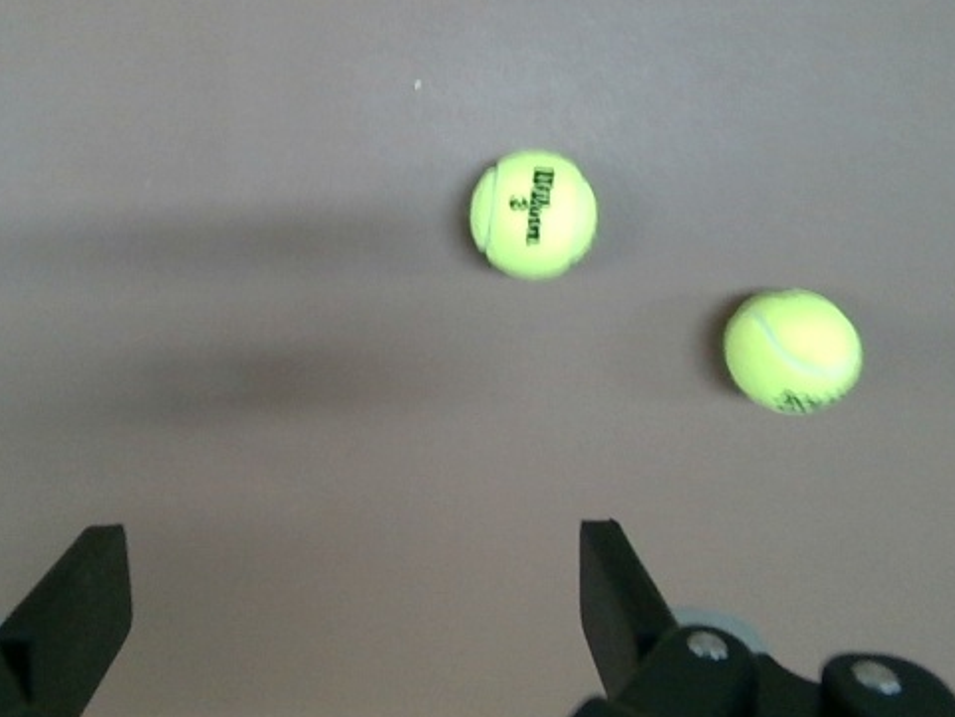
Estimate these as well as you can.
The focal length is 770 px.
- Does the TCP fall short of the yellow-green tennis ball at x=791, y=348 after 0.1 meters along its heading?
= yes
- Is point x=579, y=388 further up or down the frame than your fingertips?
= up
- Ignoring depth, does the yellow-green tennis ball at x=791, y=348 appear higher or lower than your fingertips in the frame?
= higher
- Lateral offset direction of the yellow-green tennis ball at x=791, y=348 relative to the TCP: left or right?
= right
